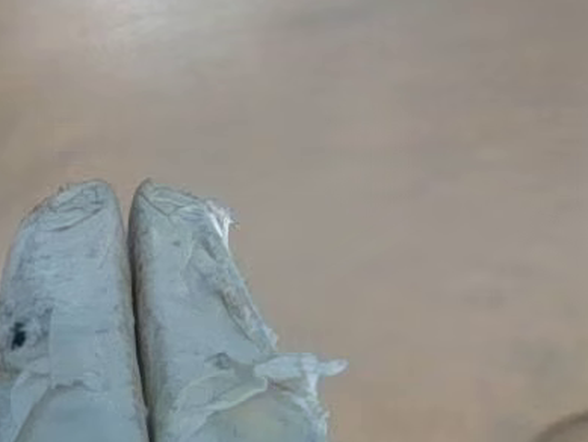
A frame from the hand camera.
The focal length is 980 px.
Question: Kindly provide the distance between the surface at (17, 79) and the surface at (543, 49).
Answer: 424 millimeters.

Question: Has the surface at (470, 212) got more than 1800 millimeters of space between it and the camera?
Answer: No.

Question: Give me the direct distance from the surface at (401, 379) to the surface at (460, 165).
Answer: 189 millimeters.

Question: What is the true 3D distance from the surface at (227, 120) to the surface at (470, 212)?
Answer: 241 millimeters.

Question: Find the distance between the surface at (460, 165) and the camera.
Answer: 842 millimeters.

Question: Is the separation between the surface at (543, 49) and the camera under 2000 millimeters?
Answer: Yes.

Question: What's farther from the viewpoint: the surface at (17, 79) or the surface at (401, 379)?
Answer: The surface at (401, 379).

